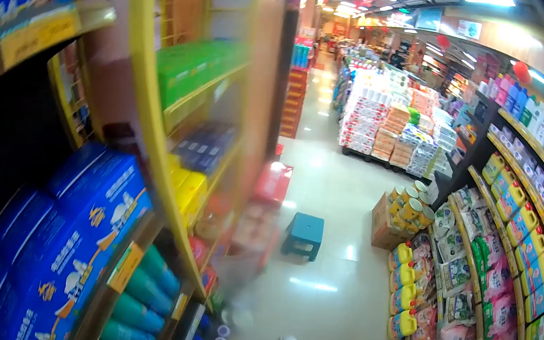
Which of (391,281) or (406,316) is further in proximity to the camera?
(391,281)

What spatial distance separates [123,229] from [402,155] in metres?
3.129

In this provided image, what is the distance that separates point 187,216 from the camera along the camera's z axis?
0.487 metres

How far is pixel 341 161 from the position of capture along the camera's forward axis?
248.5 cm

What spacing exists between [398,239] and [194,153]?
6.074 ft

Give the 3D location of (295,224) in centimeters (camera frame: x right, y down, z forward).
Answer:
(16.5, 37.5, 146.6)

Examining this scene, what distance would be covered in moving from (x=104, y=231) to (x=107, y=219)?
0.061ft

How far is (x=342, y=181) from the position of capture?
2.232 m

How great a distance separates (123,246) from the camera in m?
0.270

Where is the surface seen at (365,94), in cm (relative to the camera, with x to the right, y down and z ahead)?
(110.4, -89.8, 230.1)

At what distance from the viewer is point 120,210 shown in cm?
26.4

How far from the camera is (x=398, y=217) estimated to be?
62.10 inches

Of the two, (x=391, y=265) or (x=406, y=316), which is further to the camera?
(x=391, y=265)

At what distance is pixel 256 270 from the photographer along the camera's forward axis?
1.180 metres

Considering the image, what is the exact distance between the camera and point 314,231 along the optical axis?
1495 millimetres

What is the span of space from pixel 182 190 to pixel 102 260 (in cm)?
28.1

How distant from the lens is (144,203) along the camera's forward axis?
0.327m

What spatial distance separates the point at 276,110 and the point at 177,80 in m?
1.002

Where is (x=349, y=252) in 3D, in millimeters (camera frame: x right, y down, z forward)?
(685, 705, 1707)

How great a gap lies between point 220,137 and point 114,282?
570 millimetres
